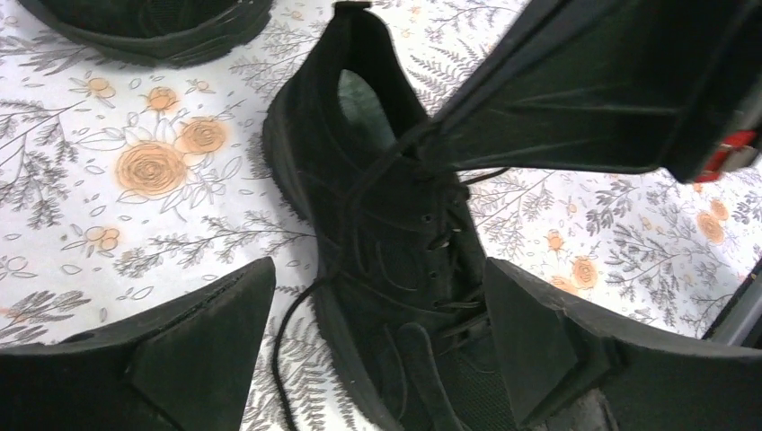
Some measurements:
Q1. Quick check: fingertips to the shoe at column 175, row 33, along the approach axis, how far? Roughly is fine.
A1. Roughly 18 centimetres.

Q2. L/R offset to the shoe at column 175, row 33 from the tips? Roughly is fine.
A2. 14 centimetres to the left.

